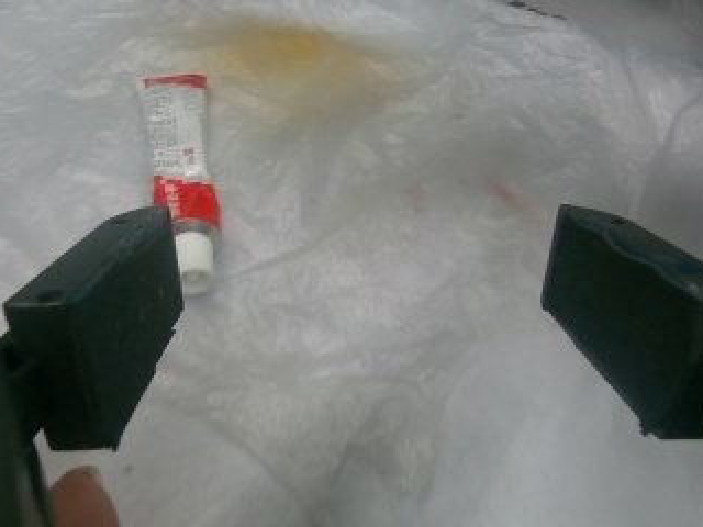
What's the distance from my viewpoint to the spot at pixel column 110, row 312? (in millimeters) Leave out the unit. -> 74
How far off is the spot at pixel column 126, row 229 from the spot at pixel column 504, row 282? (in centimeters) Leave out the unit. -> 14.3
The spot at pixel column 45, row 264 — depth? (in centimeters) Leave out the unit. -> 15.6
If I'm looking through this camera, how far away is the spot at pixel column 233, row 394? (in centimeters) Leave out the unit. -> 14.3
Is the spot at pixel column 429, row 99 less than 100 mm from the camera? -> no
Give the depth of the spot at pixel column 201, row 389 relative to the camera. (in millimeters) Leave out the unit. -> 142
